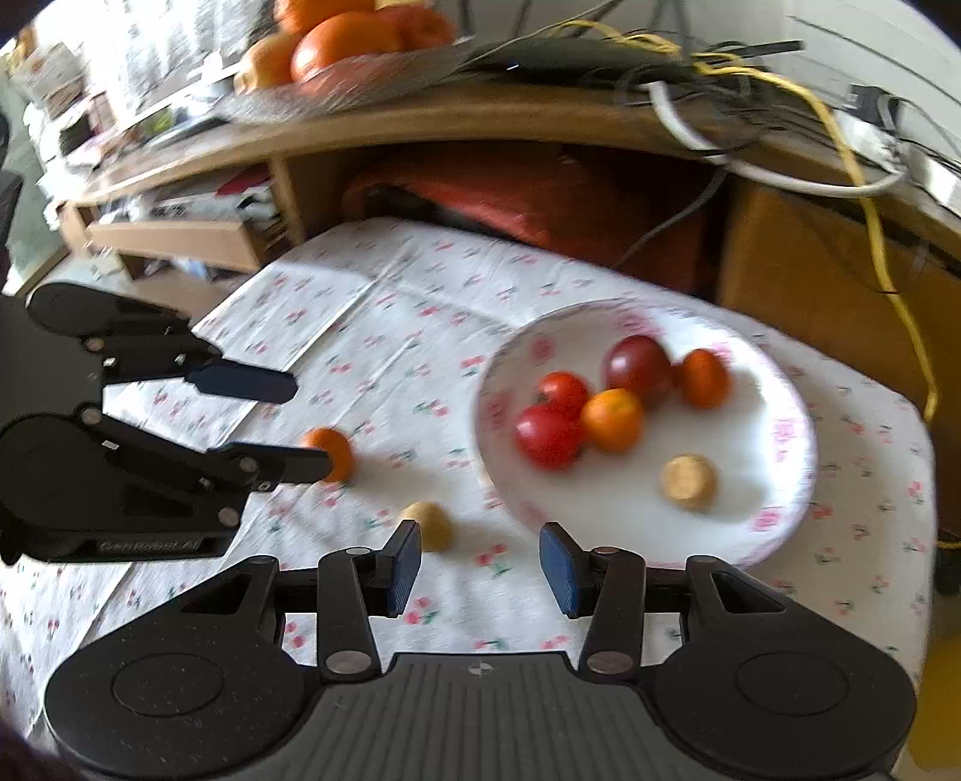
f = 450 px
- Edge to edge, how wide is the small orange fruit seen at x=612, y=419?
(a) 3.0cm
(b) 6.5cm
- a
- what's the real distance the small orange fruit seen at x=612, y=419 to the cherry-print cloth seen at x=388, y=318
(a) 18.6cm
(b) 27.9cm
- a
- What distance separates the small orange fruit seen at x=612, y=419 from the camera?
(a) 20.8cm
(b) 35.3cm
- a
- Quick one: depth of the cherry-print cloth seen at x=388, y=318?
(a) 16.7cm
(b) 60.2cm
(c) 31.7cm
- c
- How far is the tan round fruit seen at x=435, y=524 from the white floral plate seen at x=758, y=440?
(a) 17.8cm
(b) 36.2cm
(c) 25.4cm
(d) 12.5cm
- a
